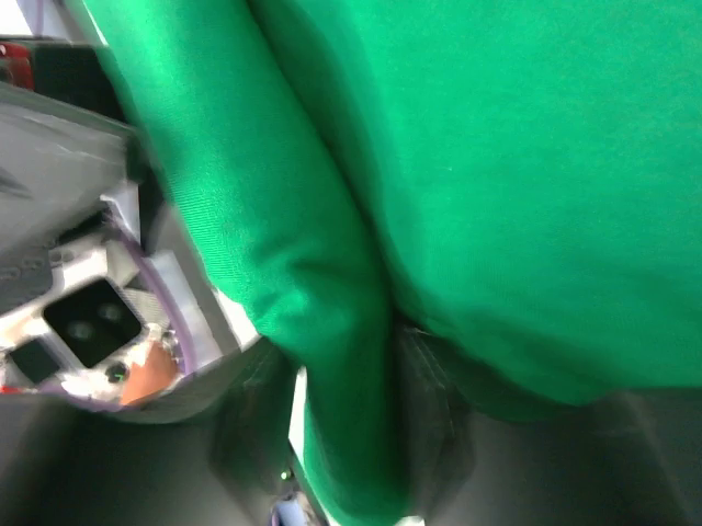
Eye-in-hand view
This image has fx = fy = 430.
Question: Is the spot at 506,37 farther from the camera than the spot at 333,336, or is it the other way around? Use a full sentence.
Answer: Comparing the spot at 506,37 with the spot at 333,336, the object at greater depth is the spot at 333,336.

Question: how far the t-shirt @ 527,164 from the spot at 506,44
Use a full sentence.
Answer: A straight line from the t-shirt @ 527,164 to the spot at 506,44 would be 2.0 cm long.

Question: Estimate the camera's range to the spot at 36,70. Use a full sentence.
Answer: The spot at 36,70 appears at a camera distance of 15.5 cm.

